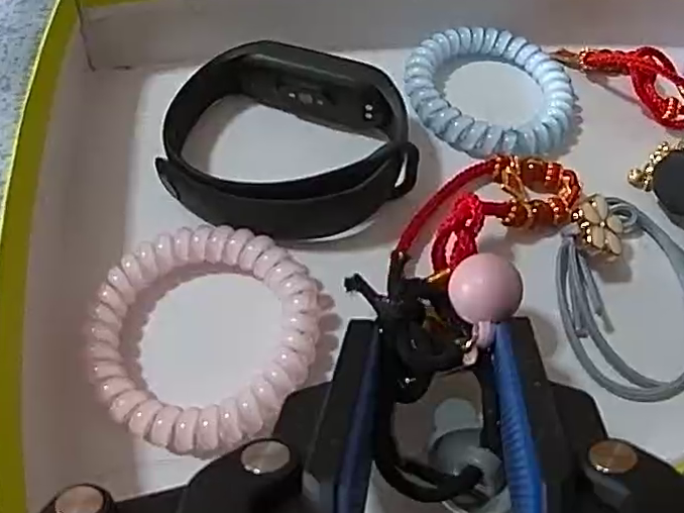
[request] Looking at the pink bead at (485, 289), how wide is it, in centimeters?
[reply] Just about 1.5 centimeters.
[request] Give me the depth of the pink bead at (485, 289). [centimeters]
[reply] The pink bead at (485, 289) sits about 12.2 centimeters away.
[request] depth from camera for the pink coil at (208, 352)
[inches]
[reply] Looks like 5.0 inches.
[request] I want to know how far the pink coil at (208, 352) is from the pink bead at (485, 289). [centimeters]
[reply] Close to 6.3 centimeters.
